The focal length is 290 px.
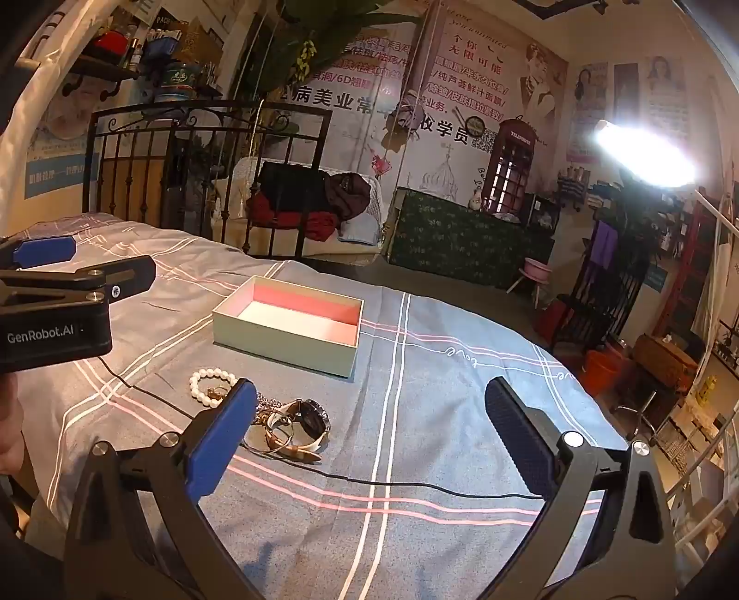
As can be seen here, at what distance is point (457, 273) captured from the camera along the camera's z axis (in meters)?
2.82

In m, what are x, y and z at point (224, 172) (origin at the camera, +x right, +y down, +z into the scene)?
(-1.283, -1.118, 2.119)

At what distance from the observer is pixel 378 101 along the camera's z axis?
7.901 ft

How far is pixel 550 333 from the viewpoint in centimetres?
185.5

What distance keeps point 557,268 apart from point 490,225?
103.6 centimetres

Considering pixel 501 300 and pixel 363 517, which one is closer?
pixel 363 517

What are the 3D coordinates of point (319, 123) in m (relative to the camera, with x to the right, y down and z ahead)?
(-0.496, -1.749, 2.442)

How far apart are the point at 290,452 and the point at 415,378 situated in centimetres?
22.3

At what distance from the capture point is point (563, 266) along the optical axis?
2.69 meters

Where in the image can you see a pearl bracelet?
[203,386]

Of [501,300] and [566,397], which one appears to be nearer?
[566,397]

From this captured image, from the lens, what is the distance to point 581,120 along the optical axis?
2.25 meters

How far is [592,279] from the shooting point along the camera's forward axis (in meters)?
1.55

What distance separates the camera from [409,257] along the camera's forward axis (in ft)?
8.90

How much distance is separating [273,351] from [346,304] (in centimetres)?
16.8

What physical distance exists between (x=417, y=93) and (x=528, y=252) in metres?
2.07

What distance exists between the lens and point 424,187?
2851 millimetres

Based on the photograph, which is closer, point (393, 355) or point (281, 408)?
point (281, 408)

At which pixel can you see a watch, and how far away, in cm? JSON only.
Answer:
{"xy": [307, 423], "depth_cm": 26.6}
